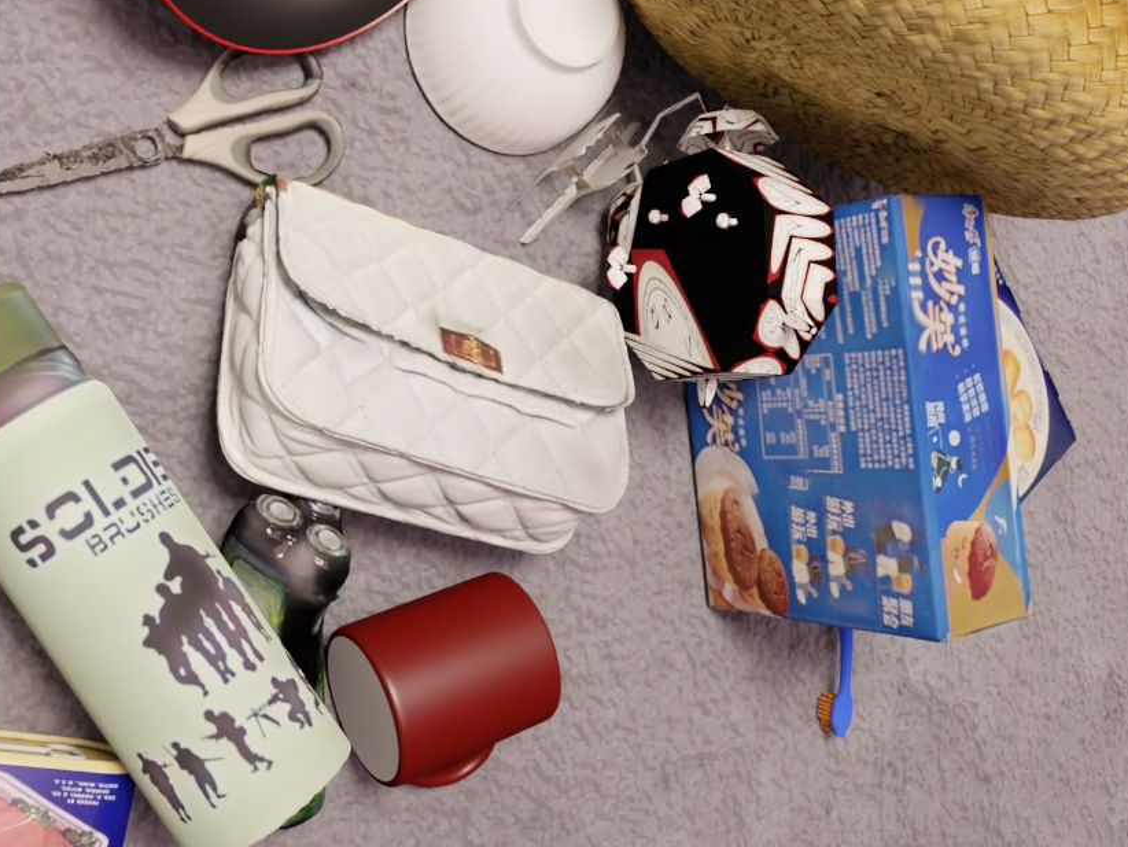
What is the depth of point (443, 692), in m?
0.545
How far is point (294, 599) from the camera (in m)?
0.521
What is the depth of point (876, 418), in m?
0.608
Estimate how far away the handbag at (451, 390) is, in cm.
57.0
